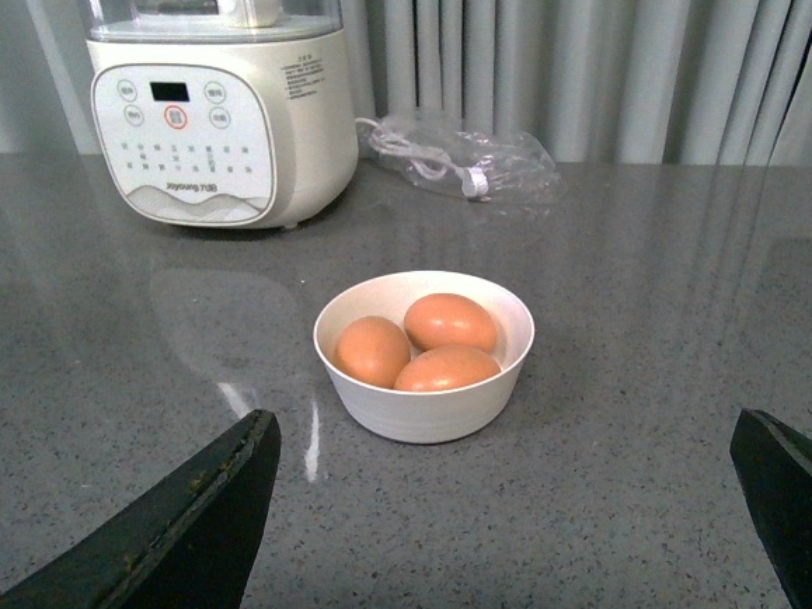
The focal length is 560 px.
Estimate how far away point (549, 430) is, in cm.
30.0
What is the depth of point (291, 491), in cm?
26.5
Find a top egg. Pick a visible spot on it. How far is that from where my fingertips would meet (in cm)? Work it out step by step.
Where the fingertips would meet: pixel (493, 426), depth ≈ 10.0 cm
Top egg: pixel (441, 320), depth ≈ 32.2 cm
Forward = object depth - fingertip depth = 32.2 - 10.0 = 22.2 cm
Right of the fingertips ≈ -1.3 cm
Down from the fingertips ≈ -1.1 cm
Total distance = √(forward² + right² + down²) = √(22.2² + (-1.3)² + (-1.1)²) = 22.3 cm
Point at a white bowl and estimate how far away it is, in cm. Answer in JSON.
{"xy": [453, 413], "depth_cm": 27.0}
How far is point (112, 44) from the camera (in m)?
0.426
